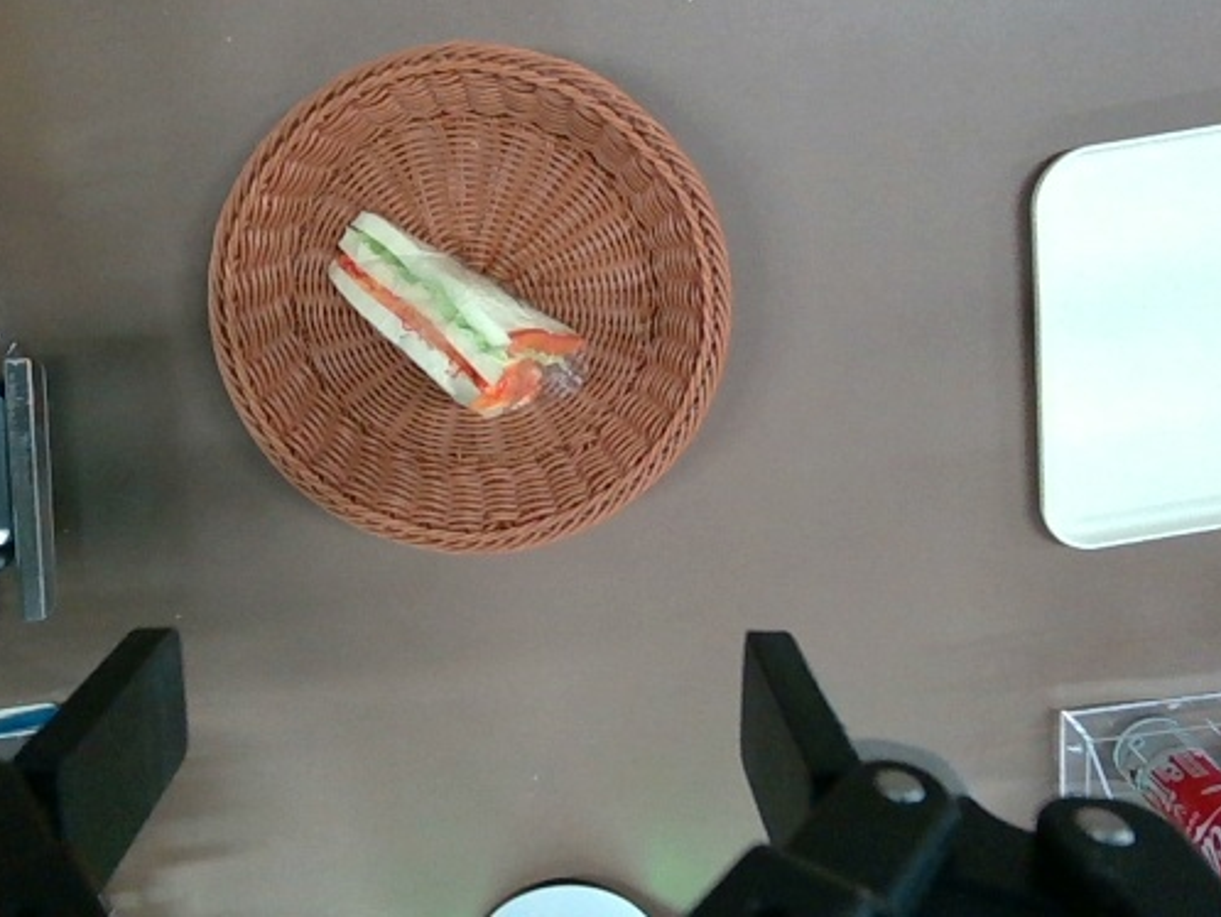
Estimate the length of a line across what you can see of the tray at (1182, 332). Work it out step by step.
Actual size ≈ 26.6 cm
Edges: (1174, 133), (1174, 535)
Size in the image = 535 − 133 = 402 px
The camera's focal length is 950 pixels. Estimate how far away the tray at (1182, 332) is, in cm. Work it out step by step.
Distance from the camera = focal length × actual size ÷ size in the image = 950 × 26.6 ÷ 402 = 62.9 cm
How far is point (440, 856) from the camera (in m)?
0.695
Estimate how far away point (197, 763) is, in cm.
67.2
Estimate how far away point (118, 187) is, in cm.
56.9
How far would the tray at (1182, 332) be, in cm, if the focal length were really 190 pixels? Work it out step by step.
Distance from the camera = focal length × actual size ÷ size in the image = 190 × 26.6 ÷ 402 = 12.6 cm
